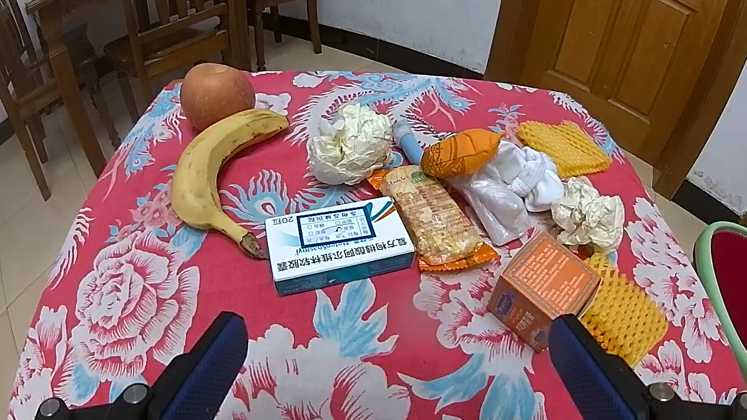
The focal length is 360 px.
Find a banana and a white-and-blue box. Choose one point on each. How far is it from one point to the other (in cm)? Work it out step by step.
Banana: pixel (210, 174), depth ≈ 24.5 cm
White-and-blue box: pixel (338, 249), depth ≈ 21.7 cm
Difference in the image plane ≈ 11.7 cm
Depth difference = 24.5 - 21.7 = 2.8 cm
Straight-line distance = √(difference in the image plane² + depth difference²) = √(11.7² + 2.8²) = 12.0 cm
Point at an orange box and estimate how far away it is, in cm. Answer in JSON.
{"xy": [542, 288], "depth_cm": 18.1}
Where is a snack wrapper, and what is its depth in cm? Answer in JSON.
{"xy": [438, 217], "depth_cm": 24.5}
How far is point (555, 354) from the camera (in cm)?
10.4
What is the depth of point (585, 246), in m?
0.26
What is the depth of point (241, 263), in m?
0.22
